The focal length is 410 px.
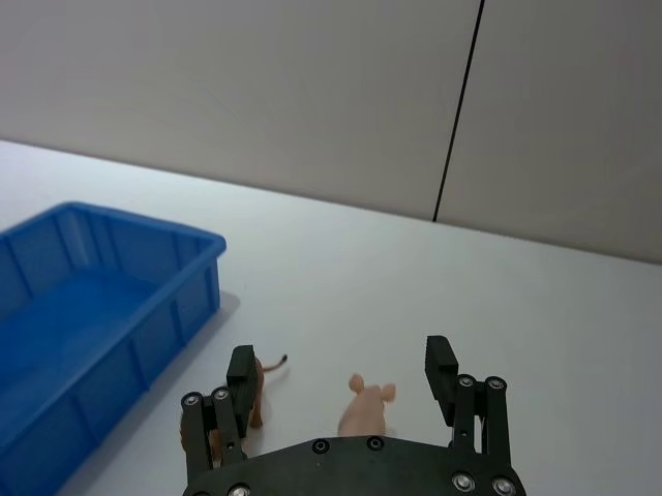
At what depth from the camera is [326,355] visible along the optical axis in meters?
0.341

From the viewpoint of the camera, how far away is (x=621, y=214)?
1.569 ft

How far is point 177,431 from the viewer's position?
27.5 cm

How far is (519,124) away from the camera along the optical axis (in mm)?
466

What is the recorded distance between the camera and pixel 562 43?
1.367ft

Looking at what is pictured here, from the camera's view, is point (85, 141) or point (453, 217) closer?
point (453, 217)

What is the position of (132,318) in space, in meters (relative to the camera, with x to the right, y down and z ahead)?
(-0.128, 0.046, 0.264)

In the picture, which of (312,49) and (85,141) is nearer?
(312,49)

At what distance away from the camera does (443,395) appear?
155 mm

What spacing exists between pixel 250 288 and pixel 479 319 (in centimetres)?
22.5

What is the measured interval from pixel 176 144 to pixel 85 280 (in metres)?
0.292

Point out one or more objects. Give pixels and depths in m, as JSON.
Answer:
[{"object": "pink doll", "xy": [364, 412], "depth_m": 0.245}]

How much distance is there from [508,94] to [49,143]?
0.718 metres

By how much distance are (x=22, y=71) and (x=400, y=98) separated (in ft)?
1.942

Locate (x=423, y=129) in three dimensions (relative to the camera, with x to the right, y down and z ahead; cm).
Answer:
(11.7, -14.7, 50.3)

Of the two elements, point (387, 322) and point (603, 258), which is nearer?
point (387, 322)

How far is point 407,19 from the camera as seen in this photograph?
450mm

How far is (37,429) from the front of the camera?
0.672 feet
